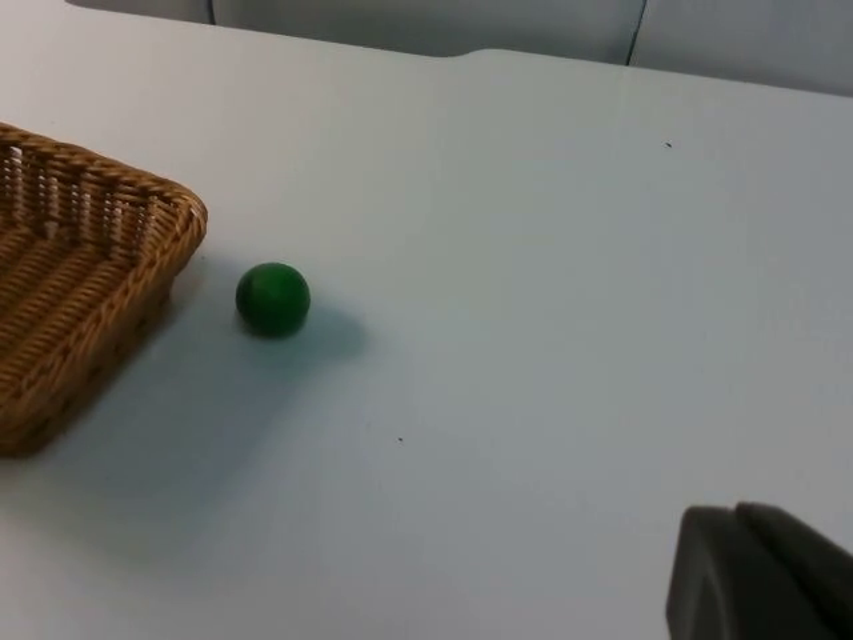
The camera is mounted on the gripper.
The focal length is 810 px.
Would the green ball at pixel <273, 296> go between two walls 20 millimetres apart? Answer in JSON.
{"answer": false}
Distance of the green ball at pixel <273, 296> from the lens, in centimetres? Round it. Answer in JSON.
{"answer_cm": 48}
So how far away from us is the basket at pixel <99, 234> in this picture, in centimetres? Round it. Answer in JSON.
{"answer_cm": 52}
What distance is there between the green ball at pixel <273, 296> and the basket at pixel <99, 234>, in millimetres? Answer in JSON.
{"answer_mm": 131}
